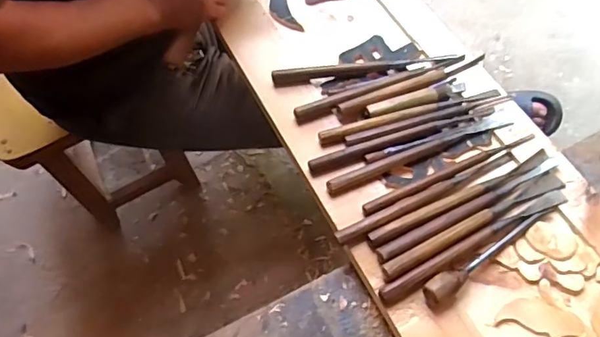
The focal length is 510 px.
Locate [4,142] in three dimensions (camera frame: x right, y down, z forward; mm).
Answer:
(-538, -47, 960)

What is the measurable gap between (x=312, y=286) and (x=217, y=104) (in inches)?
14.73

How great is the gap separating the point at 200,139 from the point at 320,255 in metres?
0.474

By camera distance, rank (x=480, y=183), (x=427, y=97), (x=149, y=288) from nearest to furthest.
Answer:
(x=480, y=183) → (x=427, y=97) → (x=149, y=288)

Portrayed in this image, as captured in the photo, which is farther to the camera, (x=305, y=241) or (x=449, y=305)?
(x=305, y=241)

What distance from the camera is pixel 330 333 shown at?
0.585 m

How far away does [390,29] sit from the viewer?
0.774m

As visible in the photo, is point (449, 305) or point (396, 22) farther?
point (396, 22)

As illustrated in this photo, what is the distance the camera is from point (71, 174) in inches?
42.46

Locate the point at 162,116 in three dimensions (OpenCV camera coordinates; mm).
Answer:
(-218, -82, 827)

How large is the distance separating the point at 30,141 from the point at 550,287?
2.948ft

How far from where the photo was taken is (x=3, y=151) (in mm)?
950

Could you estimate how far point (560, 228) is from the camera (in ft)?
1.927

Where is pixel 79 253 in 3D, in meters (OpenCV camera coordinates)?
(-0.536, 0.208, 1.269)

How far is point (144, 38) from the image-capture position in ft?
2.468

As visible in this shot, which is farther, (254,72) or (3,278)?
(3,278)

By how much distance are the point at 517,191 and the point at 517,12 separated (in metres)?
1.090

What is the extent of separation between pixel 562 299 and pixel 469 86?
0.304 meters

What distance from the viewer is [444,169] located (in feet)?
2.081

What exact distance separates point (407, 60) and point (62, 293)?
981mm

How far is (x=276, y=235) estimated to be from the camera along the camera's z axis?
124.7cm

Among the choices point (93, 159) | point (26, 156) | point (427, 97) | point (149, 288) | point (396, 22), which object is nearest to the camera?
point (427, 97)

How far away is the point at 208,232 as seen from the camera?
4.116ft
